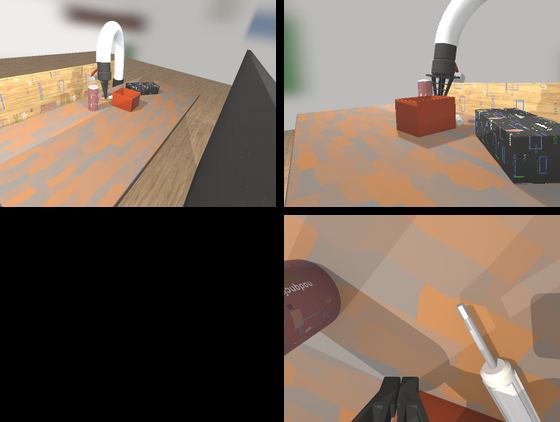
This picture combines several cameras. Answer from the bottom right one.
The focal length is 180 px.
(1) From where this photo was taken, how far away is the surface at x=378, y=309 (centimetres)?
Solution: roughly 13.7 cm
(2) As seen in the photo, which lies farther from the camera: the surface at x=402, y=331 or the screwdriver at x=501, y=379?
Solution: the surface at x=402, y=331
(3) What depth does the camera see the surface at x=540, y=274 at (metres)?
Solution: roughly 0.114 m
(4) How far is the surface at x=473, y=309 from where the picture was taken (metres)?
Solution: roughly 0.128 m
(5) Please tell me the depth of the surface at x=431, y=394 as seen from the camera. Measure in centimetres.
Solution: roughly 16.5 cm
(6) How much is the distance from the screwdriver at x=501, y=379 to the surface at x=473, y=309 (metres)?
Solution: roughly 0.052 m
